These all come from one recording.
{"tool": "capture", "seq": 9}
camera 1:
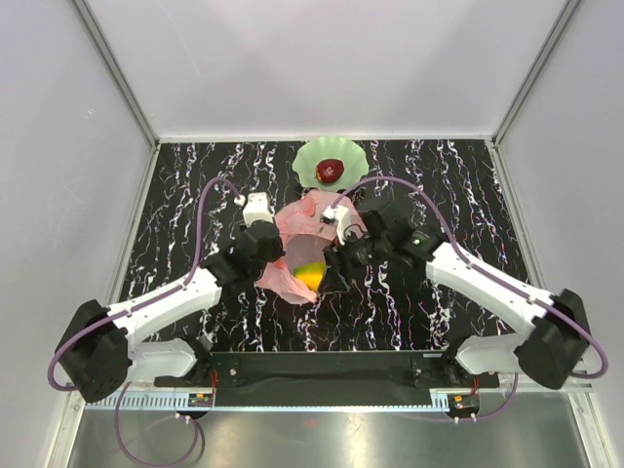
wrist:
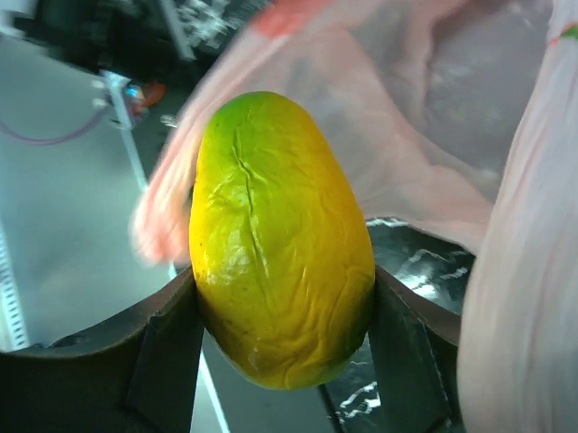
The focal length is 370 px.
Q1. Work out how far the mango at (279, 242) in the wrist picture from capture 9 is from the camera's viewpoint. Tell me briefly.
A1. Roughly 4.2 inches.

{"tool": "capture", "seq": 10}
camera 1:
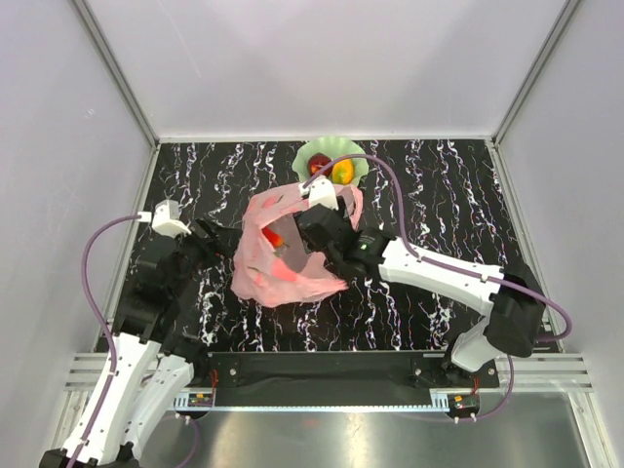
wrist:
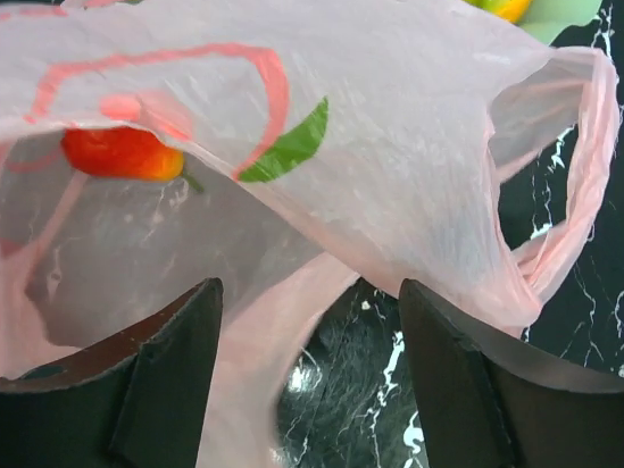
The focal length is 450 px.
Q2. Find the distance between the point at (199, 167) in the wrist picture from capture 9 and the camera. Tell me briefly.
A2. The depth is 5.1 inches.

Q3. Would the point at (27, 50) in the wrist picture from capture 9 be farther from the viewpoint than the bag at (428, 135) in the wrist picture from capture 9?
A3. yes

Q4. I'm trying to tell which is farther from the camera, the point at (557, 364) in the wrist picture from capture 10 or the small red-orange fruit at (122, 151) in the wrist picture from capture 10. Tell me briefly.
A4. My answer is the small red-orange fruit at (122, 151) in the wrist picture from capture 10.

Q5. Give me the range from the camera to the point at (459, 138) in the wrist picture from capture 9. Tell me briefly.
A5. About 11.0 inches.

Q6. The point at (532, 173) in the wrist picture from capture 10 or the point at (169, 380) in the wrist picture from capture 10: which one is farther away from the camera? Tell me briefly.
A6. The point at (532, 173) in the wrist picture from capture 10 is deeper.

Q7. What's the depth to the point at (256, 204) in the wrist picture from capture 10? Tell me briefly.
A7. Its depth is about 13.5 inches.

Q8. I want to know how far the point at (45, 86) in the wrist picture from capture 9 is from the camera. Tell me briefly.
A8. 21.5 inches.

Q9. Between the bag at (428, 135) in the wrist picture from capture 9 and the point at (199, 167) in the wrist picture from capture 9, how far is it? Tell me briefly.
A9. They're about 8.7 inches apart.

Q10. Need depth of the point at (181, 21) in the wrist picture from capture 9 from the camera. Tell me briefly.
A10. It's about 16.5 inches away.

